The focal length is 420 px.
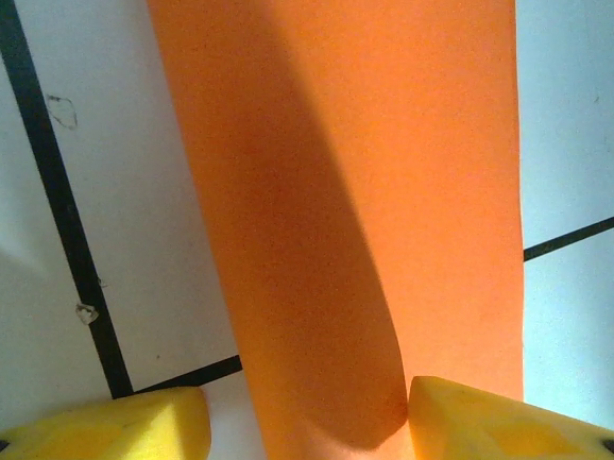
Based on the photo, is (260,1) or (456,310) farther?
(456,310)

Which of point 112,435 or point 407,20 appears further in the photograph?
point 407,20

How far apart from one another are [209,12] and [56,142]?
0.034 metres

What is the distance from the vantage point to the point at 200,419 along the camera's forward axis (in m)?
0.090

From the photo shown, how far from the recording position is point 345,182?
0.091 m

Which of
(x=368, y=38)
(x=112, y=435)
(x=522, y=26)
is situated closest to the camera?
(x=112, y=435)

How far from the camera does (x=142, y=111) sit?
7.3 centimetres

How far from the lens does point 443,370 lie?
11.5 centimetres

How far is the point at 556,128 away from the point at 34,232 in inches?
5.14

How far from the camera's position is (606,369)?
15.8 centimetres

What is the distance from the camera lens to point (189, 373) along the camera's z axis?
0.282ft

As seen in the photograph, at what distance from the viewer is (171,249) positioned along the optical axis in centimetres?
8.0

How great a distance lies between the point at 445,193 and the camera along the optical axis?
0.345 feet

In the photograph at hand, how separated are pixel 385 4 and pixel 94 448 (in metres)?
0.101

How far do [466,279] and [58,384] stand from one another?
97 mm

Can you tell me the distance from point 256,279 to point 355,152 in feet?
0.112

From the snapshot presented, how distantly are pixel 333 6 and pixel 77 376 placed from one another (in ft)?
0.282

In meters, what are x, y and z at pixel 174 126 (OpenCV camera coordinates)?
(-0.024, -0.019, 0.076)

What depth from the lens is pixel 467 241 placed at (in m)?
0.111

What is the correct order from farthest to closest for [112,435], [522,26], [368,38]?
[522,26] → [368,38] → [112,435]

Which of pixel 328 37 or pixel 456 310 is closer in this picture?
pixel 328 37

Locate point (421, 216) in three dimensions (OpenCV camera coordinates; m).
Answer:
(0.027, -0.003, 0.102)

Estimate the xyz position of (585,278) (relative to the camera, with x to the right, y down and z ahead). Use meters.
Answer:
(0.093, 0.016, 0.141)
